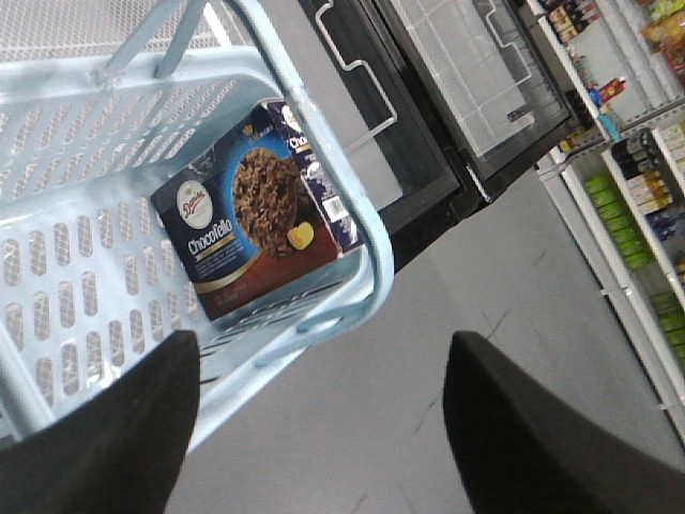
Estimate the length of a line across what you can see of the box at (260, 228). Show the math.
Physical span ≈ 11.9 cm
Edge pixels: (217, 142), (287, 281)
Span in pixels = sqrt((287 - 217)^2 + (281 - 142)^2) = 156 px
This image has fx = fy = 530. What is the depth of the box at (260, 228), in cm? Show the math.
Distance = focal length * physical span / span in pixels = 530 * 11.9 / 156 = 40.4 cm
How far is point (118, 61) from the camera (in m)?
0.292
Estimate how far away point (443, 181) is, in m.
0.842
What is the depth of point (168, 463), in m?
0.094
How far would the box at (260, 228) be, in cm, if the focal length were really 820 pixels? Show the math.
Distance = focal length * physical span / span in pixels = 820 * 11.9 / 156 = 62.6 cm
